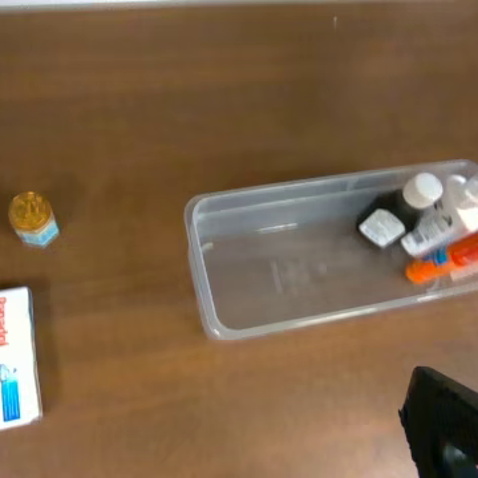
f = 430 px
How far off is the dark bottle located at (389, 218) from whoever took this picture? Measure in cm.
45.2
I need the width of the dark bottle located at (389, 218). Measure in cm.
4.4
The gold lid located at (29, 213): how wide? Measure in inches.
1.5
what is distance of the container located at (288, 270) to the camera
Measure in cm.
48.6
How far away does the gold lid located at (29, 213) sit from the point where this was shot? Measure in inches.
16.5
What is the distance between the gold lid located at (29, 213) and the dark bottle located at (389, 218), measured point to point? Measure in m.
0.366
